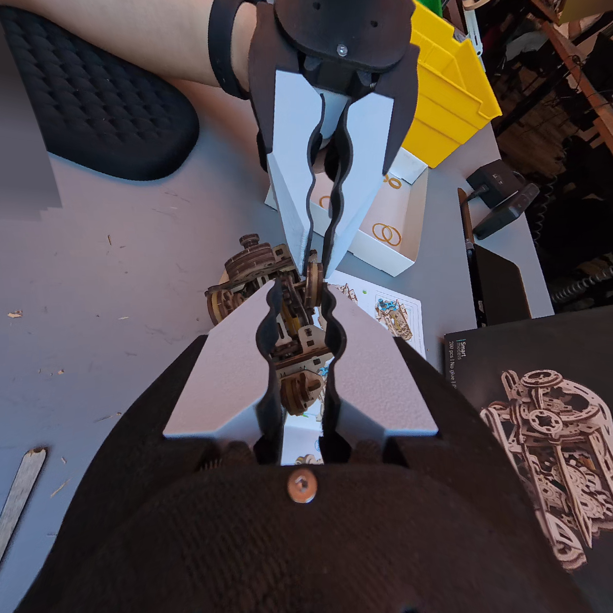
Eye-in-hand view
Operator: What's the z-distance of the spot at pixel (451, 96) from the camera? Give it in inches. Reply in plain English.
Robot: Along the camera's viewing axis, the spot at pixel (451, 96) is 12.8 inches out.
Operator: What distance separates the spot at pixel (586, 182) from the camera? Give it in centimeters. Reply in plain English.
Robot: The distance between the lens and the spot at pixel (586, 182) is 162.4 centimeters.
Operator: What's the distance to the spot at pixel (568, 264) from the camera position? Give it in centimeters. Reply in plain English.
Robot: Measured from the camera, the spot at pixel (568, 264) is 184.1 centimeters away.
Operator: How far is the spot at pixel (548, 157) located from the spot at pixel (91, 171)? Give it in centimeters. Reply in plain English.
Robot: In the real scene, the spot at pixel (548, 157) and the spot at pixel (91, 171) are separated by 458.2 centimeters, point to point.
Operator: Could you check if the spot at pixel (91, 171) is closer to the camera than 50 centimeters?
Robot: Yes
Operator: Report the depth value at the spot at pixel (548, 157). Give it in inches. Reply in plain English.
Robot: The spot at pixel (548, 157) sits 122.6 inches from the camera.
